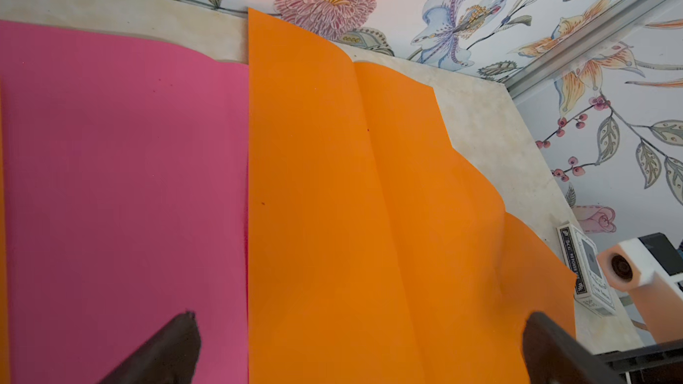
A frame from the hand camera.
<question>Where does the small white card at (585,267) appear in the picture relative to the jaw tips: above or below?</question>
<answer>above</answer>
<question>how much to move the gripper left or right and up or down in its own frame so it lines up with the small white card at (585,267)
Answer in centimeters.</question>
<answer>26.9 cm to the right, 21.3 cm down</answer>
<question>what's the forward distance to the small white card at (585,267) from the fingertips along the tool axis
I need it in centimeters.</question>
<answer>roughly 23.0 cm</answer>
